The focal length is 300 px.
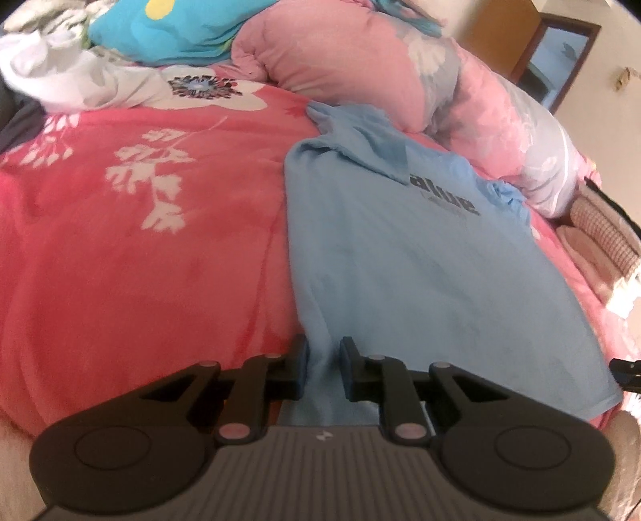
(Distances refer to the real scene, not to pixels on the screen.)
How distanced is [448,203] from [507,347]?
239 mm

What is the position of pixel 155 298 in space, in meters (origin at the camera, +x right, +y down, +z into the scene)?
(-0.082, 0.012, 0.130)

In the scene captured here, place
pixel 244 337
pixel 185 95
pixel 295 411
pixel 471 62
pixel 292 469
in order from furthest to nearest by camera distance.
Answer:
1. pixel 471 62
2. pixel 185 95
3. pixel 244 337
4. pixel 295 411
5. pixel 292 469

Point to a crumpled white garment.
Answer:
(80, 83)

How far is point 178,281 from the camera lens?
142mm

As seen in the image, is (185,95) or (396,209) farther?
(185,95)

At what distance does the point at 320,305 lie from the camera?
0.548ft

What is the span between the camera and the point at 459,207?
1.290ft

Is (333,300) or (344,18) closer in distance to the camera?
(333,300)

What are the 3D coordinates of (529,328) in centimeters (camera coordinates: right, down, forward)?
(20.4, 5.4, 24.0)

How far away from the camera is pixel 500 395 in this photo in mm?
71

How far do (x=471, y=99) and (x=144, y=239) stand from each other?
64.7cm

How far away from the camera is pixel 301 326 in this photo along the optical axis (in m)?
0.15

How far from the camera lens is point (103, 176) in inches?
6.45

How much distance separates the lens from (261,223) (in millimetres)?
198

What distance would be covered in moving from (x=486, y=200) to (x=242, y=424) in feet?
1.84

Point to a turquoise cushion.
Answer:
(168, 36)

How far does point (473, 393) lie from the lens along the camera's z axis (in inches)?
3.04

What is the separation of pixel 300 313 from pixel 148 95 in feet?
1.13
